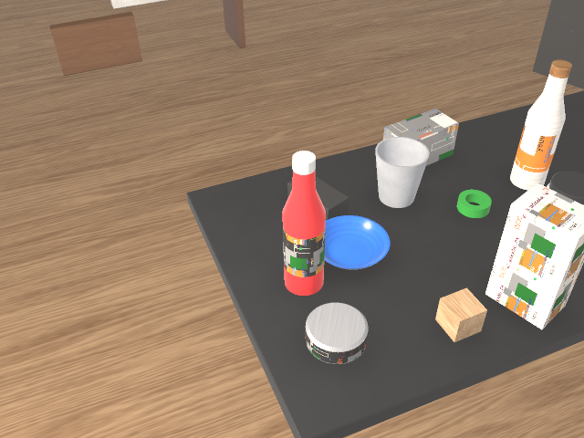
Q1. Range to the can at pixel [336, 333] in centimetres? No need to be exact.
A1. 81 cm

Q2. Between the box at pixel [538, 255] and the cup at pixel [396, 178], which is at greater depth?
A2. the cup

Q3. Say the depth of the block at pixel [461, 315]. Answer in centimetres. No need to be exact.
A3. 82 cm

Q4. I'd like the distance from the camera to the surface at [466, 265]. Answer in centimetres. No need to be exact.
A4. 95 cm

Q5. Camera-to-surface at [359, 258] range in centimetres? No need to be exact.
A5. 96 cm

